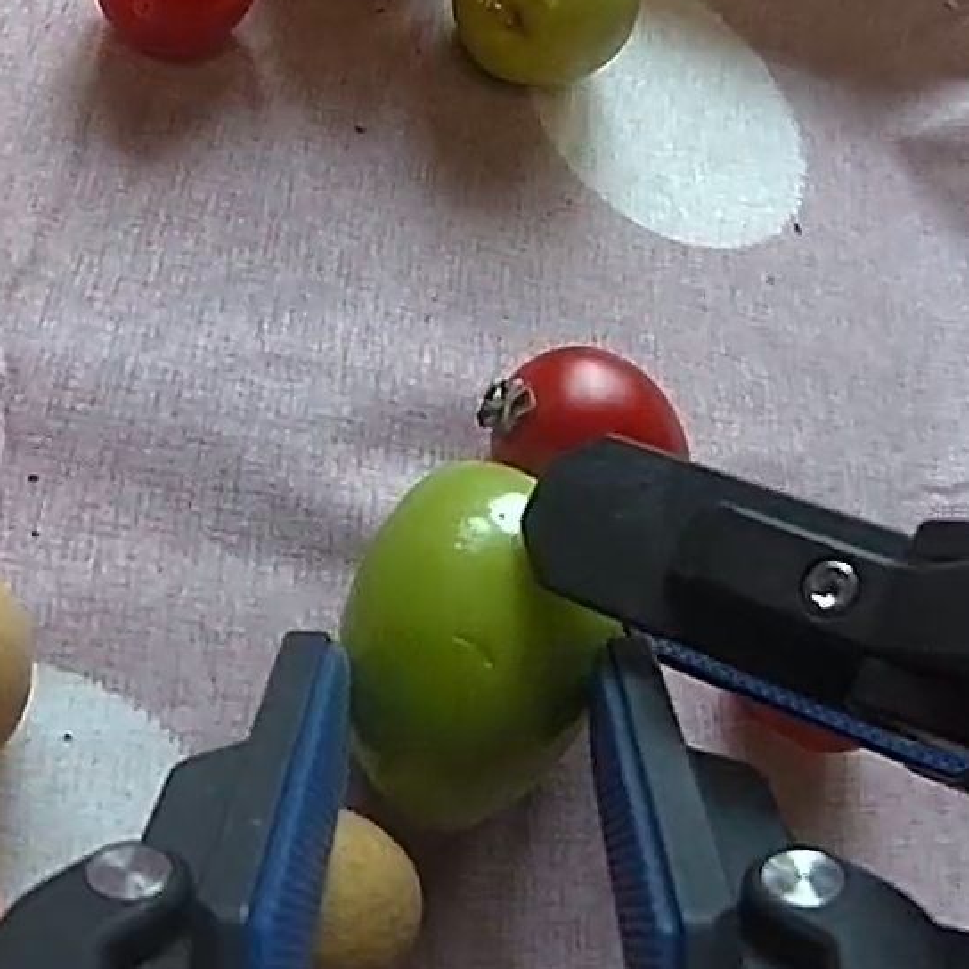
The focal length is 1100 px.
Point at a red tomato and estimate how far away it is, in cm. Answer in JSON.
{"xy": [590, 408], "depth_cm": 14.5}
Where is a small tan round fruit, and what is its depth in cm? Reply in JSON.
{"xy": [367, 916], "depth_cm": 10.5}
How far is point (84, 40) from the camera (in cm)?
16.4
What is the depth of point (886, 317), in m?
0.213
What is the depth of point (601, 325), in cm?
18.2
